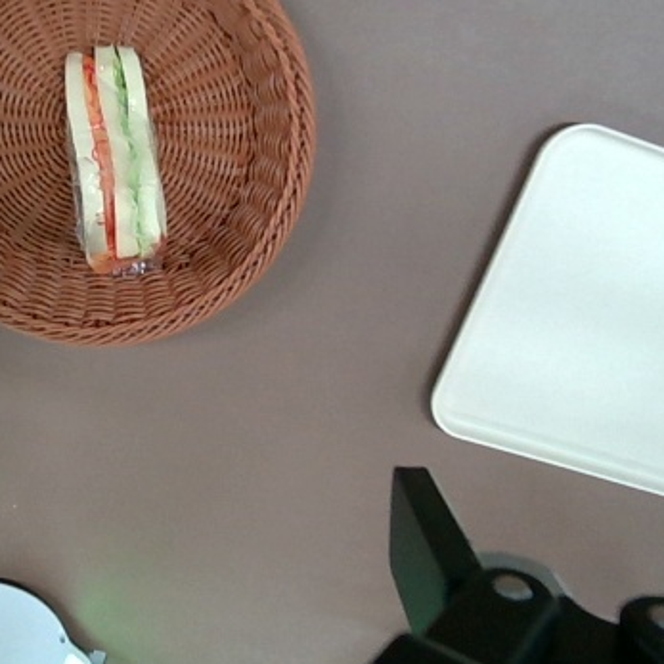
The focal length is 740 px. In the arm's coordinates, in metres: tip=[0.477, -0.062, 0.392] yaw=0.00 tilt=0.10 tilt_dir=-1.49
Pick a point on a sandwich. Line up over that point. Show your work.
Sandwich: pixel (121, 205)
Where the gripper would land: (210, 174)
Offset right in the image ≈ -0.050 m
Offset up in the image ≈ -0.001 m
Image right, in the arm's axes = (cos(yaw), sin(yaw)) = (cos(0.00), sin(0.00)) = (1.000, 0.000)
Image up, in the arm's axes = (-sin(yaw), cos(yaw)) = (0.000, 1.000)
Move = offset right * image right + offset up * image up = -0.050 * (1.000, 0.000) + (-0.001) * (0.000, 1.000) = (-0.050, -0.001) m
Target = tip + move = (0.477, -0.062) + (-0.050, -0.001) = (0.427, -0.063) m
Length of the move = sqrt((-0.050)^2 + (-0.001)^2) = 0.050 m
Lined up before the move (within 0.02 m)? 0.050 >= 0.02, so no
